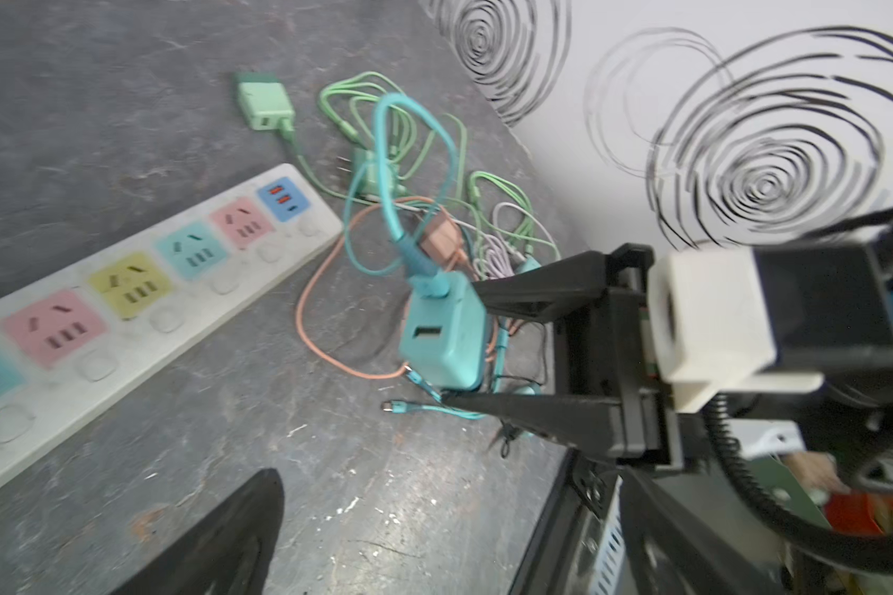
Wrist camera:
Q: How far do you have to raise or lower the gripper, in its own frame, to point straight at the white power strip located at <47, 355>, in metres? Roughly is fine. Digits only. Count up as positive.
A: -0.04
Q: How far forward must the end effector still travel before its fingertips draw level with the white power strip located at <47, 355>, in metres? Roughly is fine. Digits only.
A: 0.10
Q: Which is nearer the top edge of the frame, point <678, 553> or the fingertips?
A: the fingertips
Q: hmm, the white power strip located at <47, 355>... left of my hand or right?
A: left
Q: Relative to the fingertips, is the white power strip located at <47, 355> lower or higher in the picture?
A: higher
